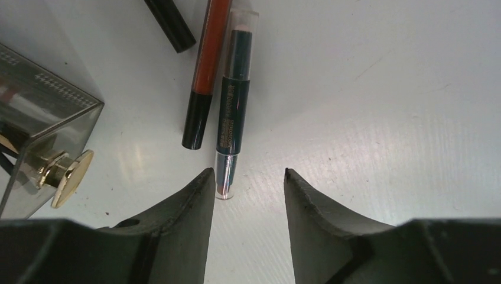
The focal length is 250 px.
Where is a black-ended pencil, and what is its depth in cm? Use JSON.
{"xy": [170, 23], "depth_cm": 13.8}
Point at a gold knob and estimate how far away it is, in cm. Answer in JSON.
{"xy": [65, 177], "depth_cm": 14.1}
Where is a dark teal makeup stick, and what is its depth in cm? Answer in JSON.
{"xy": [234, 106], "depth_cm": 15.3}
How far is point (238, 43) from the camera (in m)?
0.141
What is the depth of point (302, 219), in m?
0.093
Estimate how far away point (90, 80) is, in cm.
16.2
